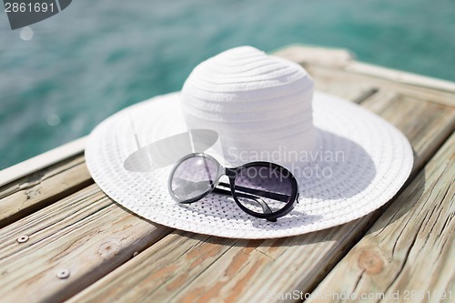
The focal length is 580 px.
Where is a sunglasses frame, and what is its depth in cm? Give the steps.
Position in the image: (231, 185)
Opposite edges: (170, 173), (298, 196)
Size in the image = √((298 − 170)² + (196 − 173)²) = 130 px
Physical size ≈ 14.4 cm
Distance = focal length × physical size ÷ size in the image = 580 × 14.4 ÷ 130 = 64.2 cm
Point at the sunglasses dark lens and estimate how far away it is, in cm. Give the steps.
Position in the image: (263, 188)
Opposite edges: (235, 185), (291, 192)
Size in the image = √((291 − 235)² + (192 − 185)²) = 56 px
Physical size ≈ 6.4 cm
Distance = focal length × physical size ÷ size in the image = 580 × 6.4 ÷ 56 = 66.3 cm
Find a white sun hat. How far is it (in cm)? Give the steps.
Position in the image: (244, 134)
Opposite edges: (88, 142), (410, 153)
Size in the image = √((410 − 88)² + (153 − 142)²) = 322 px
Physical size ≈ 37.8 cm
Distance = focal length × physical size ÷ size in the image = 580 × 37.8 ÷ 322 = 68.1 cm
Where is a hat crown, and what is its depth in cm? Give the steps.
Position in the image: (251, 105)
Opposite edges: (188, 76), (314, 133)
Size in the image = √((314 − 188)² + (133 − 76)²) = 138 px
Physical size ≈ 15.9 cm
Distance = focal length × physical size ÷ size in the image = 580 × 15.9 ÷ 138 = 66.8 cm
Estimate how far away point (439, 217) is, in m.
0.64
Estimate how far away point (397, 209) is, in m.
0.66
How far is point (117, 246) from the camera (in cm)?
61.3
